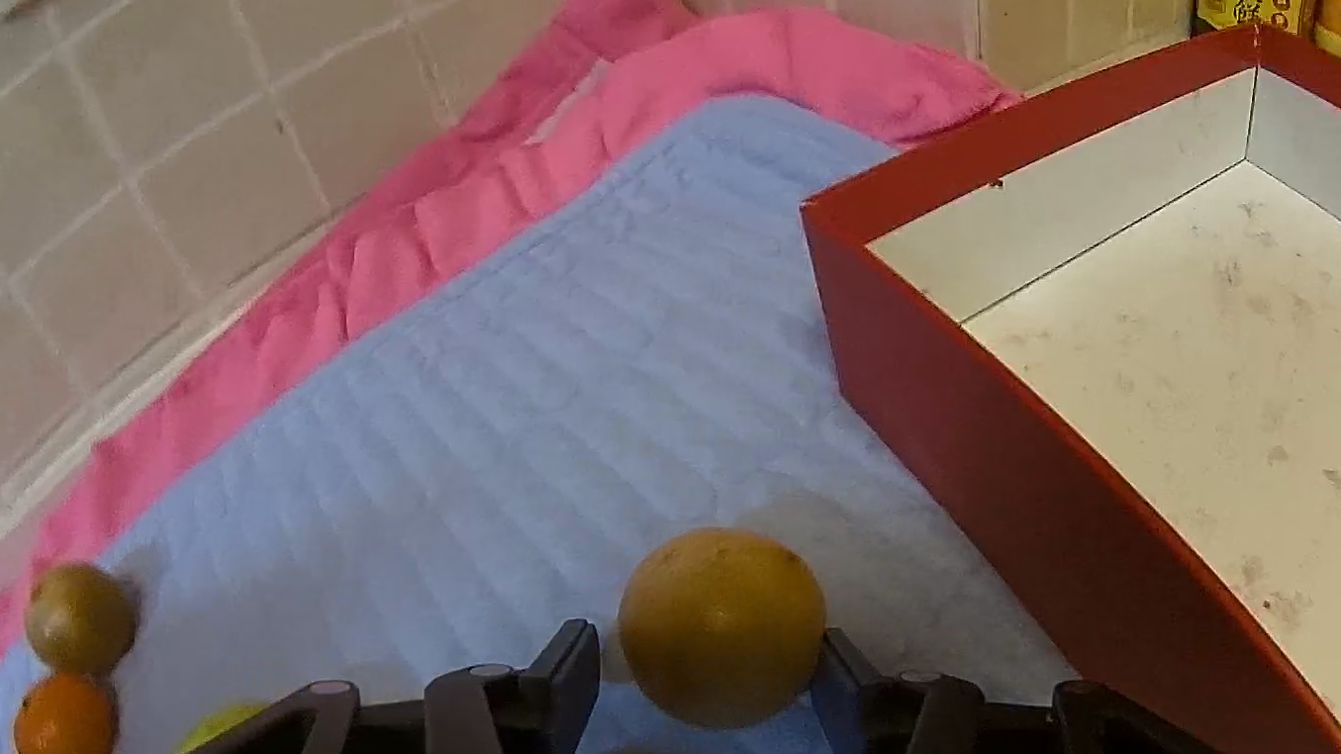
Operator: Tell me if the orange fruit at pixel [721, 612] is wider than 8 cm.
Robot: no
